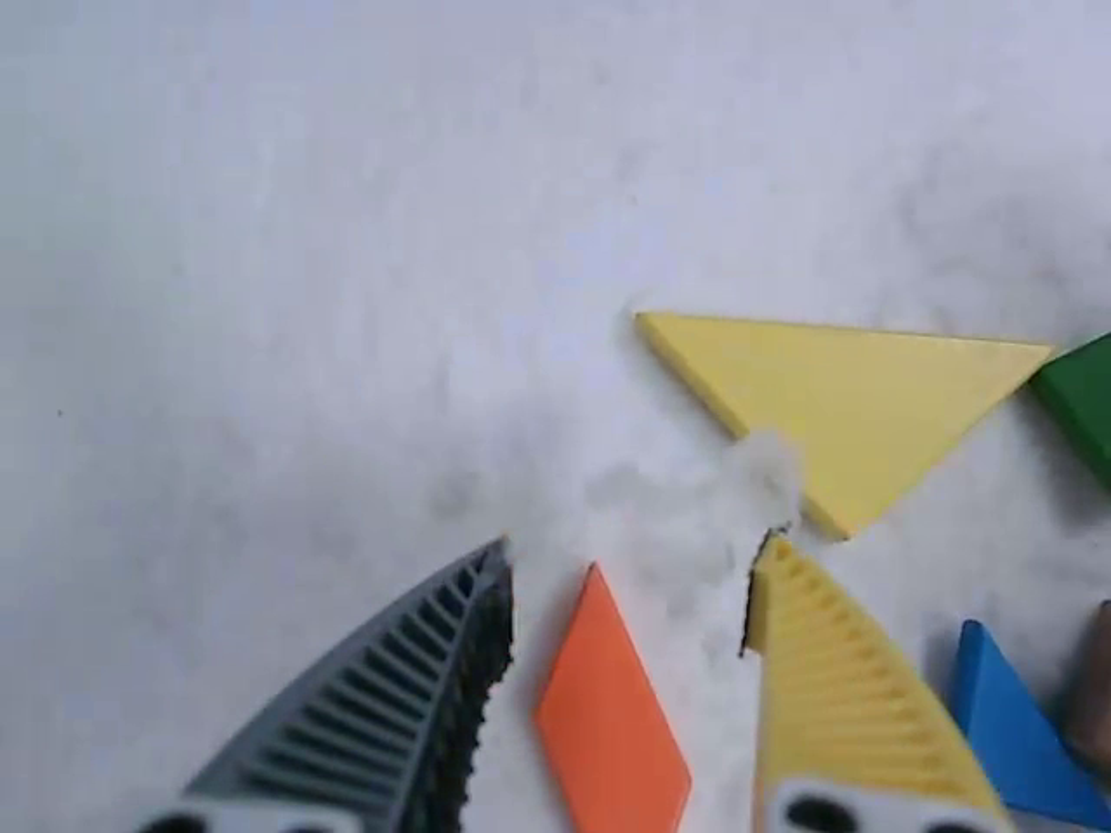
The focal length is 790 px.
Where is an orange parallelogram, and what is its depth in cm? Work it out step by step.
Position in the image: (608, 731)
Edges: (540, 739), (653, 690)
Span in the image = sqrt((653 - 540)^2 + (739 - 690)^2) = 123 px
Actual span ≈ 2.3 cm
Depth = focal length * actual span / span in the image = 790 * 2.3 / 123 = 14.8 cm
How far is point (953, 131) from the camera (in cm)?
17.9
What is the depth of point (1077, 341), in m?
0.171
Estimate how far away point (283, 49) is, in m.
0.180
